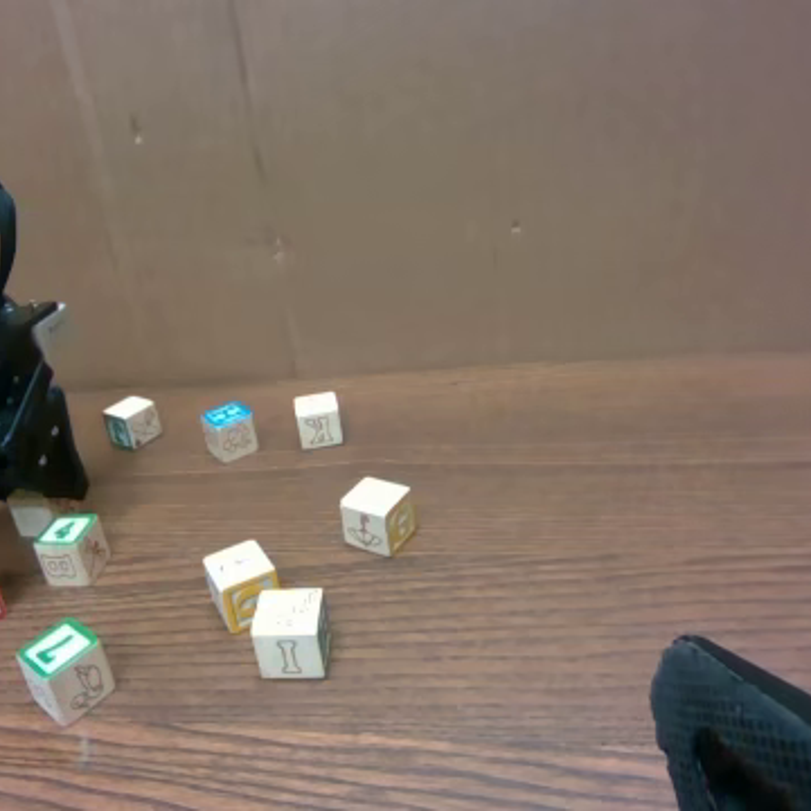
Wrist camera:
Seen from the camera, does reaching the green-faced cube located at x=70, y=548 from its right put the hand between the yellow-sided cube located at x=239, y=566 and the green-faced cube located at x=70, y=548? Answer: yes
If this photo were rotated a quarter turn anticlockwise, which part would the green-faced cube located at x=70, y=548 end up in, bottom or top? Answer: bottom
